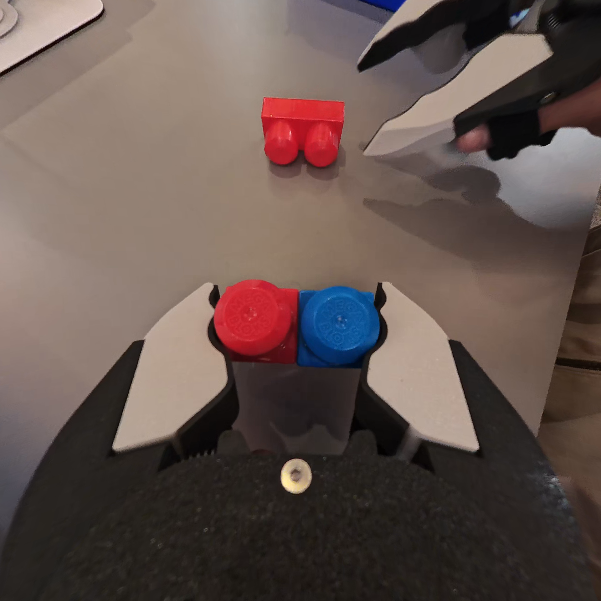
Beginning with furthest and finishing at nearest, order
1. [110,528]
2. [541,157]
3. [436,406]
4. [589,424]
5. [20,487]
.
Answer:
1. [541,157]
2. [589,424]
3. [20,487]
4. [436,406]
5. [110,528]

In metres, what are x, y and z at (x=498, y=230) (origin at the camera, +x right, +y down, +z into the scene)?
(0.154, -0.054, 0.196)

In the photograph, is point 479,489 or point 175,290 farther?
point 175,290

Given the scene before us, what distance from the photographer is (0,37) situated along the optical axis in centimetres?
26.5

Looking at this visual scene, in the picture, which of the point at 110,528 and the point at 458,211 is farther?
the point at 458,211

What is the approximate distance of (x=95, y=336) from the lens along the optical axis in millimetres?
163

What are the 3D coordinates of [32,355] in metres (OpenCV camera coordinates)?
(-0.168, 0.034, 0.158)

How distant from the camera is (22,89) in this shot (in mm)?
244

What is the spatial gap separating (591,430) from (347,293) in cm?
21.5

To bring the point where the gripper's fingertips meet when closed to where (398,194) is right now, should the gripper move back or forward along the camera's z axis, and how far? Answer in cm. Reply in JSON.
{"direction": "forward", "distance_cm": 6.4}

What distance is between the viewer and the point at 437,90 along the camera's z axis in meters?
0.141

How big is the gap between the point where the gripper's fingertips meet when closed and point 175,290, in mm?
91

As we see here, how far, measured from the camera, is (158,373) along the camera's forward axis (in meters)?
0.075

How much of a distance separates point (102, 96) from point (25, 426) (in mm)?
287

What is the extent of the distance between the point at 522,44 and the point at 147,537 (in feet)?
0.725

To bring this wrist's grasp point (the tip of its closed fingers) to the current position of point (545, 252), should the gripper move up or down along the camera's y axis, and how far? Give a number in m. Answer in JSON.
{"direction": "up", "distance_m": 0.027}

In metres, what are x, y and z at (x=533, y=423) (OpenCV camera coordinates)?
(0.138, 0.073, 0.149)

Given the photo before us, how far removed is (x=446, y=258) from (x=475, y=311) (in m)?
0.043

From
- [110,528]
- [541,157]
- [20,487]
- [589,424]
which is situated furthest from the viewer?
[541,157]

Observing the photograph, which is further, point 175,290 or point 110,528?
point 175,290

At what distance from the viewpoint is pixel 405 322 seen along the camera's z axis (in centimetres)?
9.5

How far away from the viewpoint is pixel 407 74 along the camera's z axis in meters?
0.262

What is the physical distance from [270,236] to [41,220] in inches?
6.91

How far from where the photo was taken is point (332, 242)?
0.624 feet

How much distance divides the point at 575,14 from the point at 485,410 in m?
0.178

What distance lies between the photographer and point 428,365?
0.078m

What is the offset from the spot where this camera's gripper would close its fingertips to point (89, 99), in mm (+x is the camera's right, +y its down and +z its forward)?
(-200, -183, 98)
